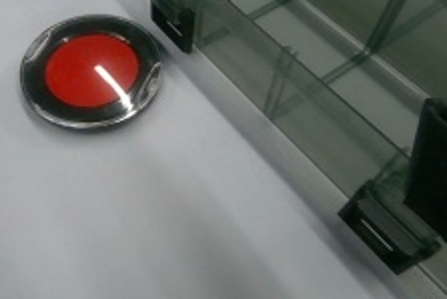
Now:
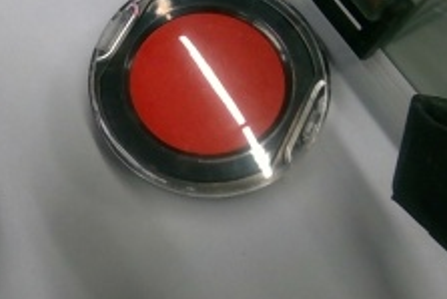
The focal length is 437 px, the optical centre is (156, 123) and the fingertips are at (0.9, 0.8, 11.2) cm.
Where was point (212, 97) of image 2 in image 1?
[96, 77]
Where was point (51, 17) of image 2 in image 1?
out of view
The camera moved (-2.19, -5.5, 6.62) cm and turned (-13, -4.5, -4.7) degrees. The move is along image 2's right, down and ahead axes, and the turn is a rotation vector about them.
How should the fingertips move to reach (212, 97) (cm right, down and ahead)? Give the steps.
In image 1: (96, 77)
Lens distortion: small
Corrected for the turn = (96, 77) rotated by (13, 4.5, 4.7) degrees = (137, -30)
Disparity in y = -30 - 97 = -127 px
Pixels from centre = -30 - 123 = -153 px
Depth = (focal length * move down - pixels from centre * move ahead) / disparity = (437 * (-5.5) - (-153) * 6.62) / (-127) = (-2403.5 - (-1012.86)) / (-127) = -1390.64 / (-127) = 10.9 cm
Right of the camera = (x - centre x) * depth / focal length = (212 - 156) * 10.9 / 437 = 1.4 cm
Down from the camera = (y - centre y) * depth / focal length = (97 - 123) * 10.9 / 437 = -0.6 cm
Offset = (right, down, depth) - fingertips = (1.4, -0.6, 10.9) - (0.9, 0.8, 11.2) = (0.5, -1.4, -0.3) cm
Between the fingers? maybe
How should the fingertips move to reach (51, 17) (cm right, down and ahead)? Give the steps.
In image 1: out of view, so can't triangulate
Depth by eye ≈ 12.7 cm
Right of the camera = (x - centre x) * depth / focal length = (51 - 156) * 12.7 / 437 = -3.1 cm
Down from the camera = (y - centre y) * depth / focal length = (17 - 123) * 12.7 / 437 = -3.1 cm
Offset = (right, down, depth) - fingertips = (-3.1, -3.1, 12.7) - (0.9, 0.8, 11.2) = (-4.0, -3.9, 1.5) cm
Between the fingers? no
